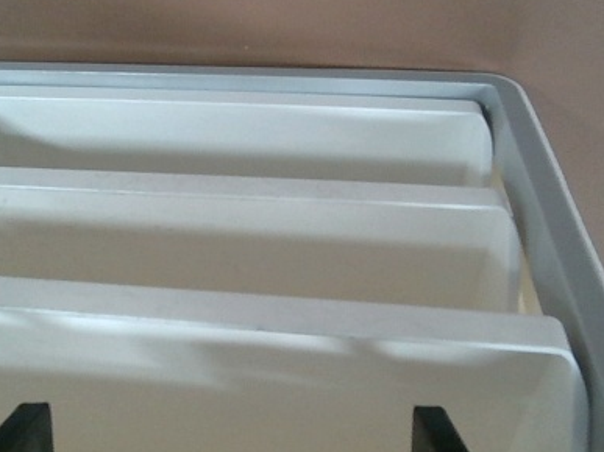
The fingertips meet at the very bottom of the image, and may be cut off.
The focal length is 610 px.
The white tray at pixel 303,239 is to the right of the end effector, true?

yes

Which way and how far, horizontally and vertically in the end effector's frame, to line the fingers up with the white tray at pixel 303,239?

right: 2.2 centimetres, then up: 4.6 centimetres

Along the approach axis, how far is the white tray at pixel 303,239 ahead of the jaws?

approximately 6.9 centimetres

